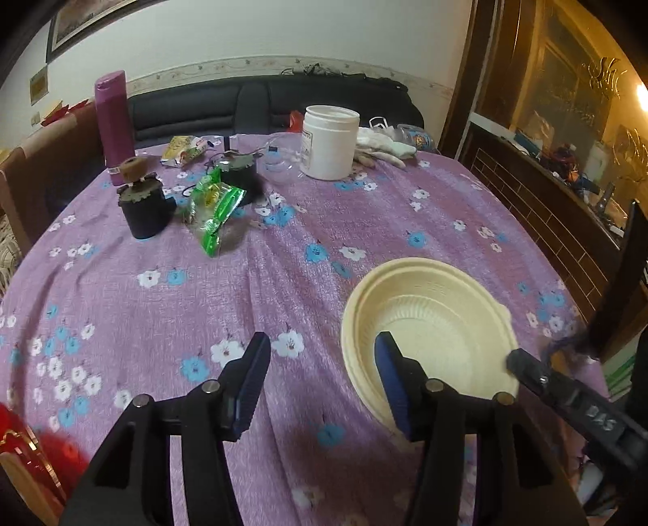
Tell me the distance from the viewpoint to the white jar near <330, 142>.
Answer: 321mm.
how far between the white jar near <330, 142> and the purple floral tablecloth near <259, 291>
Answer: 240mm.
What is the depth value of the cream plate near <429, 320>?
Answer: 213mm.
